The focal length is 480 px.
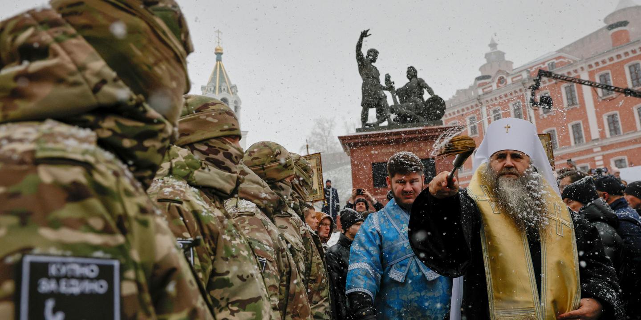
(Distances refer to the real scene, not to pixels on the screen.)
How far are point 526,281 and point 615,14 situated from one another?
193ft

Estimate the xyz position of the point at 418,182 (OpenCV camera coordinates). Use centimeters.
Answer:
(85, 19, 412)

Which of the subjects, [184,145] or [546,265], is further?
[546,265]

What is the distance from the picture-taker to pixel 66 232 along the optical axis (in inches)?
30.6

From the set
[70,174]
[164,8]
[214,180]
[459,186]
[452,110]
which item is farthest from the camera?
[452,110]

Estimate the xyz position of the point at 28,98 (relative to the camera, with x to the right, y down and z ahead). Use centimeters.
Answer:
(-51, -11, 83)

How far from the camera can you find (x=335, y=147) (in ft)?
229

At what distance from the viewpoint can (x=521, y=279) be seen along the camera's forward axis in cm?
325

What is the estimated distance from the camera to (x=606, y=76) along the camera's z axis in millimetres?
34750

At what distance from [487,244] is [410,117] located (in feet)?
34.4

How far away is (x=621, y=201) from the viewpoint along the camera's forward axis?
17.1ft

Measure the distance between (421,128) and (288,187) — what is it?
8924mm

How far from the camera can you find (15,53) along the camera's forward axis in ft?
2.88

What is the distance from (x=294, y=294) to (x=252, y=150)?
155 cm

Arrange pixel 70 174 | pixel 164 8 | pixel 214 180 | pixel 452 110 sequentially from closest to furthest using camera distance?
pixel 70 174, pixel 164 8, pixel 214 180, pixel 452 110

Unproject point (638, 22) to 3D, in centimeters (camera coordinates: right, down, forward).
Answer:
(3371, -1457, 5053)

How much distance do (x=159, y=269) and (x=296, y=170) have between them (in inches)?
169

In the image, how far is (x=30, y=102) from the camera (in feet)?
2.72

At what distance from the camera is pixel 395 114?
14.0m

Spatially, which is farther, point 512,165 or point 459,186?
point 512,165

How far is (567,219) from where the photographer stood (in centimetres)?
345

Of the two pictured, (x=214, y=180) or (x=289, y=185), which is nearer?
(x=214, y=180)

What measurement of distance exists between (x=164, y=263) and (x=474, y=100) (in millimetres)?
33443
